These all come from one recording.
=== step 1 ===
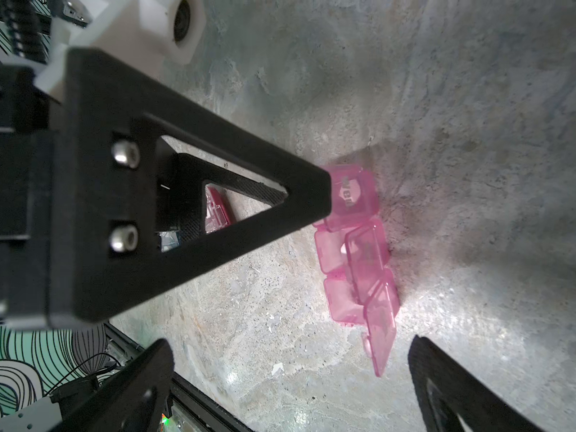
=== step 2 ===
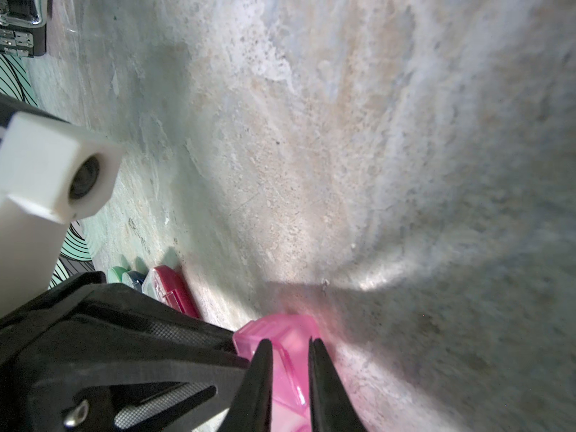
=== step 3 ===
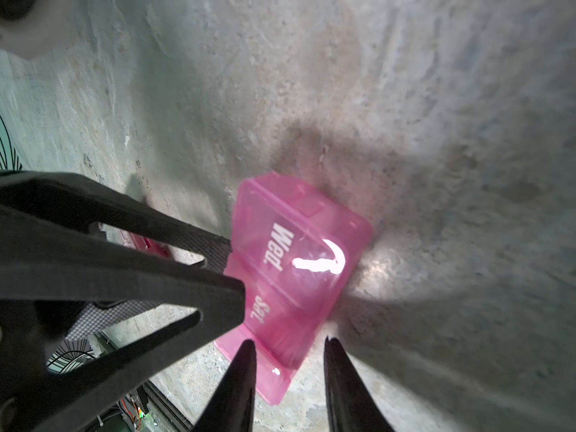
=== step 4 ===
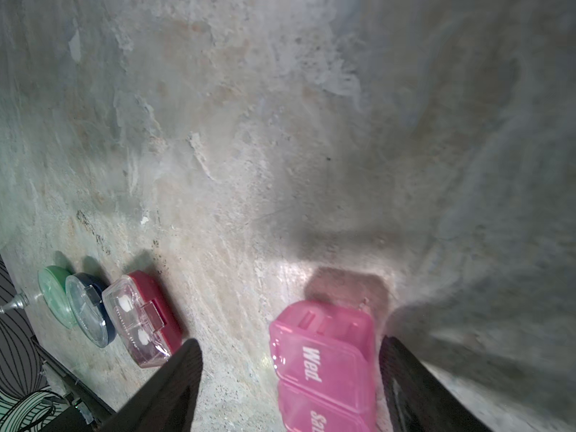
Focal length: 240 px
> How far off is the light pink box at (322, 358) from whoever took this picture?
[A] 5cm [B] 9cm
[B]
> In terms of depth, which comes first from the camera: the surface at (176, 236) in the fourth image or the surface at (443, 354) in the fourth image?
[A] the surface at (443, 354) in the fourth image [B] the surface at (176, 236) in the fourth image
[A]
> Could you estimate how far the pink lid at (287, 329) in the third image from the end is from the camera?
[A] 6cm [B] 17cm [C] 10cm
[C]
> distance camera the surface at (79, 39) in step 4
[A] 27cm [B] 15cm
[B]
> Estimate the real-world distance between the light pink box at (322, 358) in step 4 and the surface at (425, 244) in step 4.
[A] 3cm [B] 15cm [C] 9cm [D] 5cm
[D]
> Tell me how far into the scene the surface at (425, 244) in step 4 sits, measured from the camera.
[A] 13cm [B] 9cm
[B]
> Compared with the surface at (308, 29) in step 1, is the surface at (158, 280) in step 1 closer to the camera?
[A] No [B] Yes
[B]
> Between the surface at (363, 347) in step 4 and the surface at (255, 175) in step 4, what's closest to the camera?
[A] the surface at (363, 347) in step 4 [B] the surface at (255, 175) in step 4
[A]
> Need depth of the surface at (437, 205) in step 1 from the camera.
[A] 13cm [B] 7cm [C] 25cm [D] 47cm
[A]
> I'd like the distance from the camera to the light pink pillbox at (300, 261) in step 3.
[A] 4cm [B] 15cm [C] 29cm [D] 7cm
[D]
